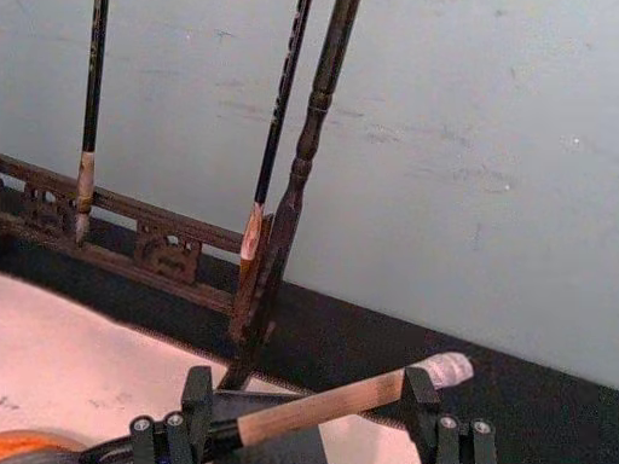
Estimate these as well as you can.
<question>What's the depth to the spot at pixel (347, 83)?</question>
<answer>Maybe 41.9 cm.</answer>
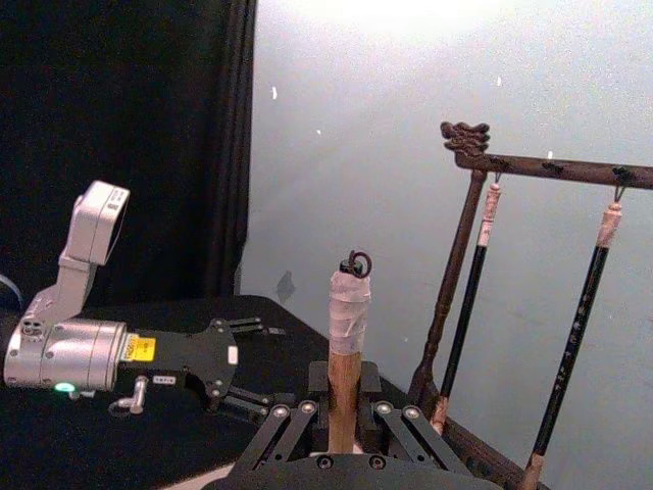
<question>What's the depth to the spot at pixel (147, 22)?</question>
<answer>Maybe 81.1 cm.</answer>
